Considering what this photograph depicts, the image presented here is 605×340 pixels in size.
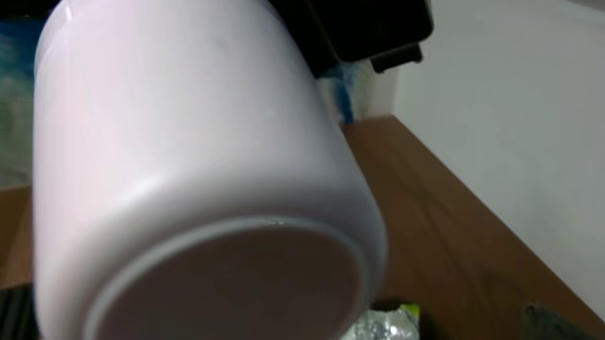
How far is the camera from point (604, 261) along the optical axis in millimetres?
532

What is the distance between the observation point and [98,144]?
0.067 meters

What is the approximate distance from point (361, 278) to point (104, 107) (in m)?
0.054

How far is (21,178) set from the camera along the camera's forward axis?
0.913 meters

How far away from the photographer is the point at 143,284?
0.064m

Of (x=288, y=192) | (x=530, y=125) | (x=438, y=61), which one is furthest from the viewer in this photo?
(x=438, y=61)

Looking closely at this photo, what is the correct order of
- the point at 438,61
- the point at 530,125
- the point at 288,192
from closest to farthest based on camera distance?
the point at 288,192
the point at 530,125
the point at 438,61

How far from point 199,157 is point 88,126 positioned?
0.022 metres

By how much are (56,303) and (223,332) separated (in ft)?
0.092

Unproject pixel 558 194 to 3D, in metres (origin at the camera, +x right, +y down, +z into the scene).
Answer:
(0.374, 0.035, 0.592)

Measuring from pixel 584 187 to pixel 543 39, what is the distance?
0.216 m

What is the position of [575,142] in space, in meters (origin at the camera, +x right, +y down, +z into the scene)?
(0.372, -0.038, 0.554)

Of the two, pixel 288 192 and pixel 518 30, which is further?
pixel 518 30

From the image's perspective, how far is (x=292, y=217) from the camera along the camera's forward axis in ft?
0.213

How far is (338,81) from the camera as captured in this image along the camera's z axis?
3.304 ft

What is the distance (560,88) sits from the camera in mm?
567

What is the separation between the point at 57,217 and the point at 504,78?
0.724 metres

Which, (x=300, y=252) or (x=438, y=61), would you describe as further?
(x=438, y=61)

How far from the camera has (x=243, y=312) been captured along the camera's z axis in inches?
2.98

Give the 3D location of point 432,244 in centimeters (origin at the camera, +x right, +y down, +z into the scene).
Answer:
(21.5, 12.3, 67.9)

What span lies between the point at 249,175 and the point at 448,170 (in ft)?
2.795

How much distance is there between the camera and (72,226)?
62 mm

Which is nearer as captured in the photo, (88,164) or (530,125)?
(88,164)
